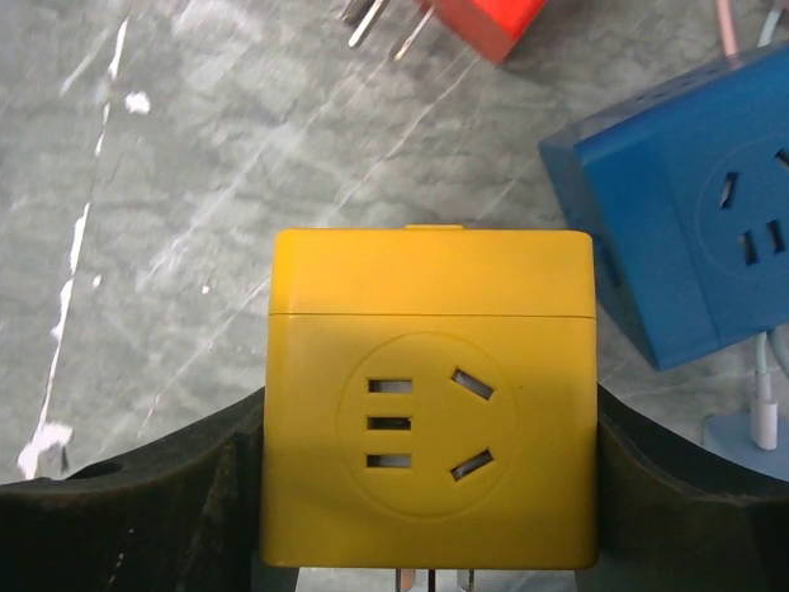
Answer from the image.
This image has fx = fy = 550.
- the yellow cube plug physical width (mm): 60
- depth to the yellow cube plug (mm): 100
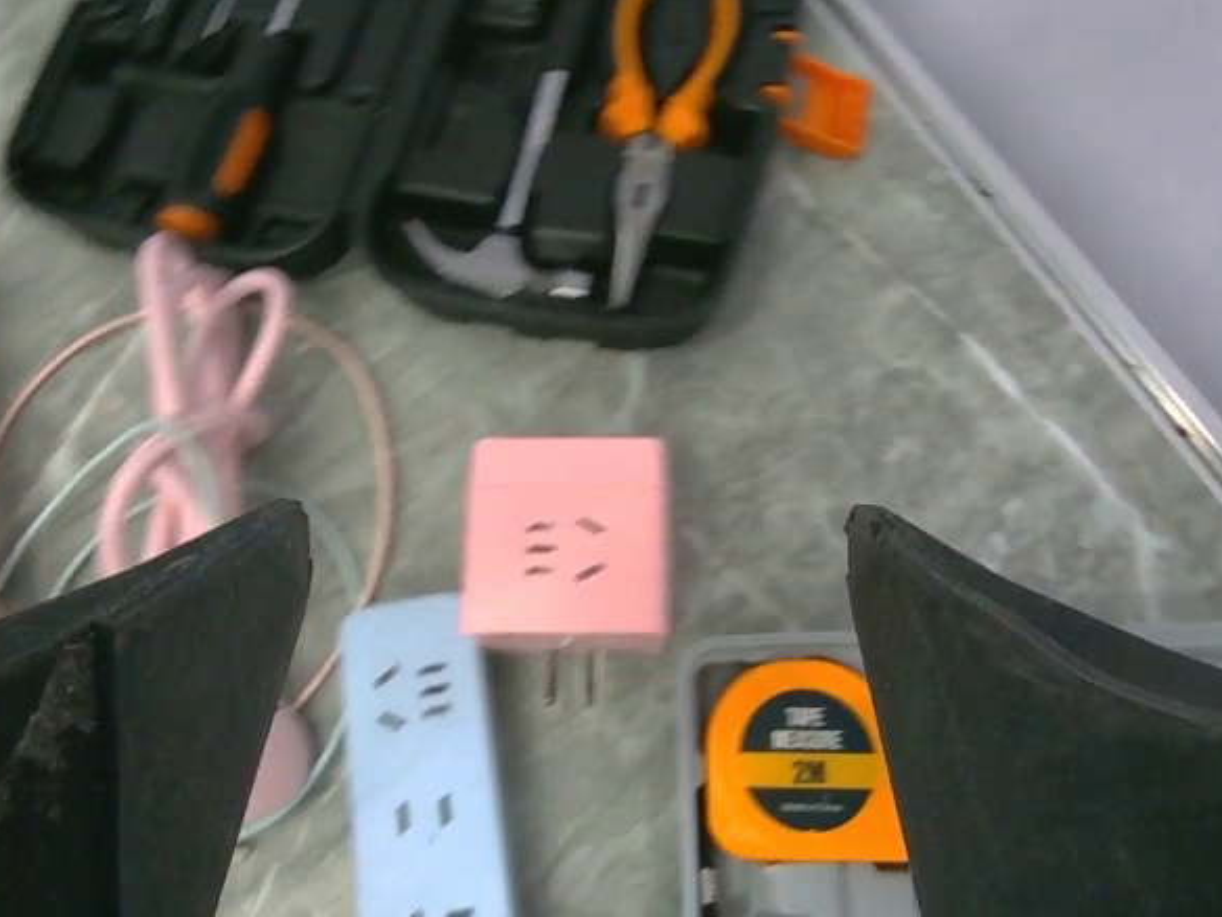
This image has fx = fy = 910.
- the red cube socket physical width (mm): 60
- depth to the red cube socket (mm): 269
